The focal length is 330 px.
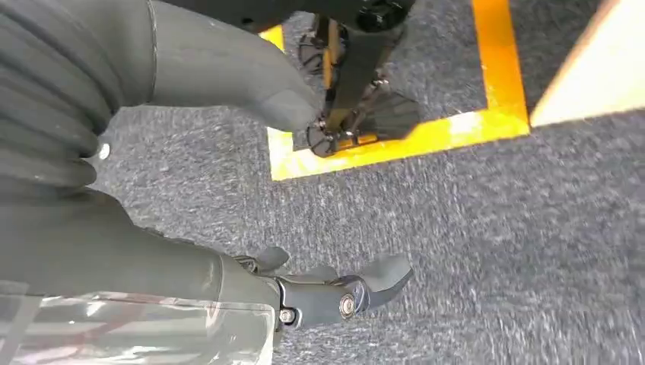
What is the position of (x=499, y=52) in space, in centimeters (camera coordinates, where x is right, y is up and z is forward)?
(35.0, 26.2, 64.6)

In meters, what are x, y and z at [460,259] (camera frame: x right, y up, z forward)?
(0.267, -0.145, 0.635)

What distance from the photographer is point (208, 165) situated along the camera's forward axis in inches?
34.93

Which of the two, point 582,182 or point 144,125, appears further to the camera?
point 144,125

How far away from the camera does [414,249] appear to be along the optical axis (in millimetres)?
668

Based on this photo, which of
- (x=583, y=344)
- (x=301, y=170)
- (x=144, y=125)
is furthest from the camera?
(x=144, y=125)

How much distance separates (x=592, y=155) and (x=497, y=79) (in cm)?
21.5

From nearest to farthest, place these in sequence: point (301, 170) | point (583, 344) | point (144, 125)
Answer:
point (583, 344) → point (301, 170) → point (144, 125)

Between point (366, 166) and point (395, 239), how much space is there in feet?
0.548

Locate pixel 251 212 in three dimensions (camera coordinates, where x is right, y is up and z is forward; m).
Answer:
(-0.178, -0.069, 0.821)

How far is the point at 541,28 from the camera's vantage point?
62.3cm

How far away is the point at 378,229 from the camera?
0.700 metres

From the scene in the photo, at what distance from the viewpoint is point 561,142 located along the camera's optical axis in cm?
59.3

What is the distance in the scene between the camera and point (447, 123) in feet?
2.196

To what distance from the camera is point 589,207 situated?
22.41 inches

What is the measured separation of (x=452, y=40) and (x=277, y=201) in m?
0.524

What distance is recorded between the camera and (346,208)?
730 mm

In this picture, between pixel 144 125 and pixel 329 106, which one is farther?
pixel 144 125

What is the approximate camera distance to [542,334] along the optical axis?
1.886 ft

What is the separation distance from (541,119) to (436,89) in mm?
202

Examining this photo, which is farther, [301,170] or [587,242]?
[301,170]

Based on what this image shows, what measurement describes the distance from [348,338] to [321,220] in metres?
0.259

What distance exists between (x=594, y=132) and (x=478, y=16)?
31.4cm
